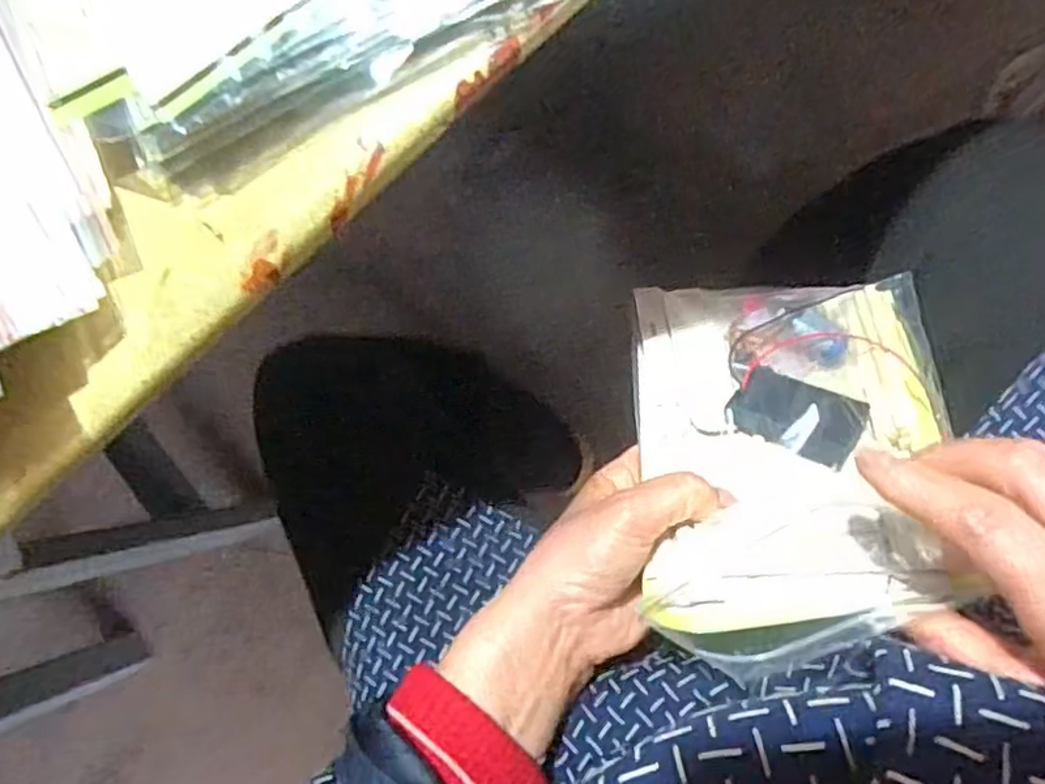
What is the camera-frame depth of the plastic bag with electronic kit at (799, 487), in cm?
35.6
